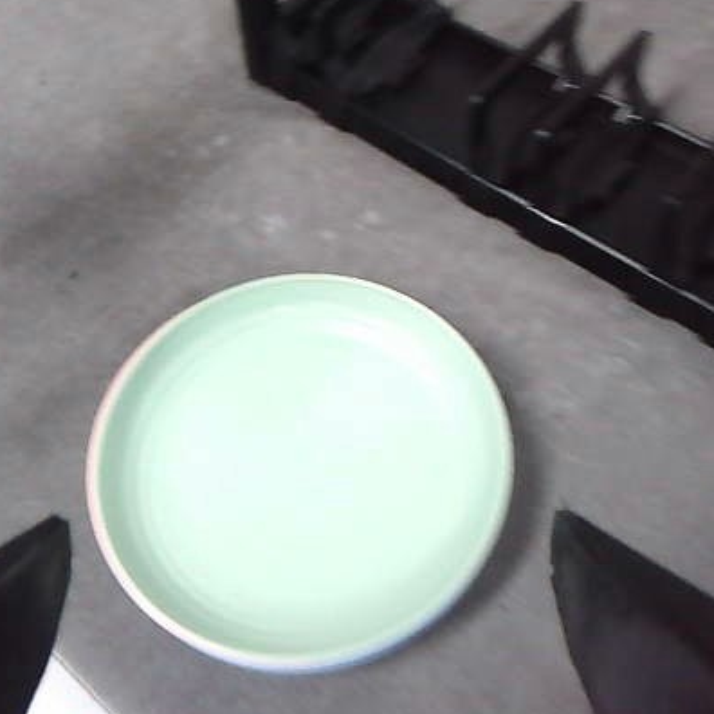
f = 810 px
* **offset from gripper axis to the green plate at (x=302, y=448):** left by 5 mm, down by 132 mm
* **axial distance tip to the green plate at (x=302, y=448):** 273 mm
